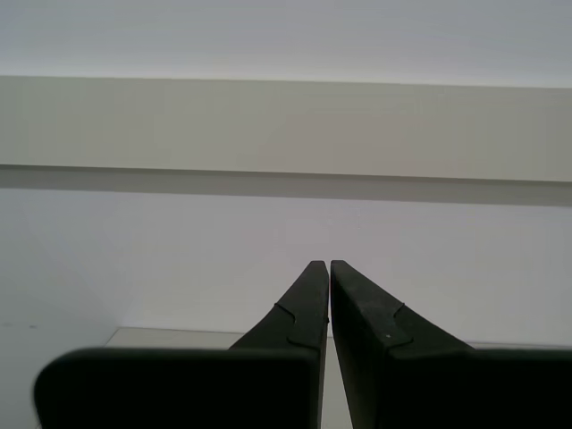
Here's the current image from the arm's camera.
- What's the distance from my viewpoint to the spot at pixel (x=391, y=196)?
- 49.8 centimetres
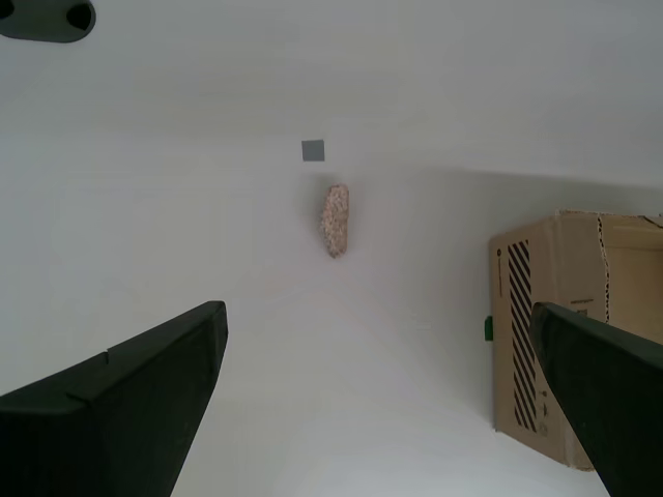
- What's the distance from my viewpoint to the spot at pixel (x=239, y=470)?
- 37.0 centimetres
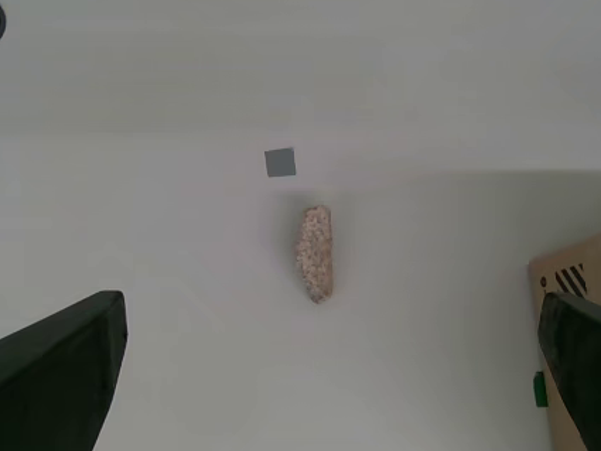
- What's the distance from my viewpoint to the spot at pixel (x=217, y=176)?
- 43.3 centimetres
